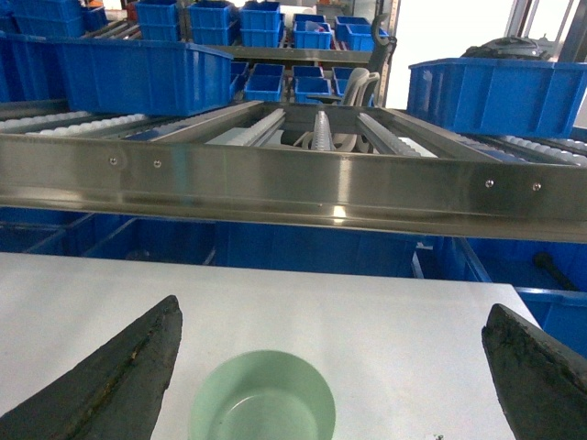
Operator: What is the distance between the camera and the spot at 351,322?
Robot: 18 in
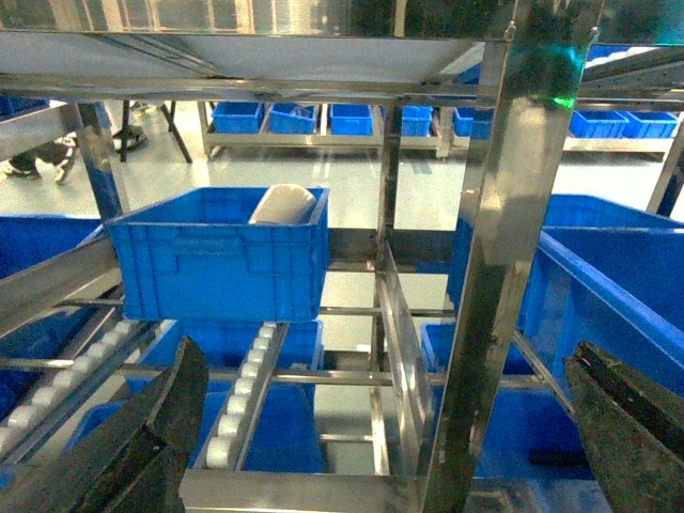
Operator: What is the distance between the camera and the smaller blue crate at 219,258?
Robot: 26 in
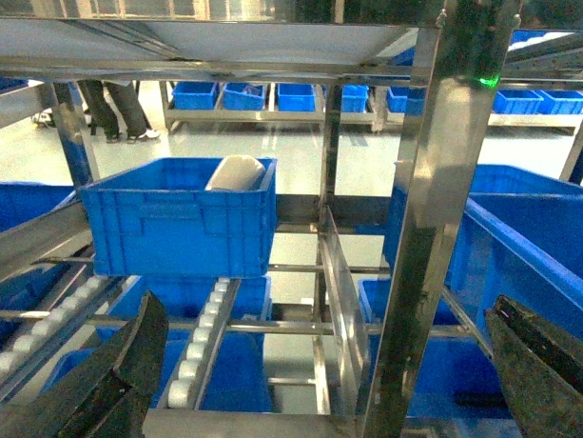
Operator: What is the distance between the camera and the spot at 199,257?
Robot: 27 in
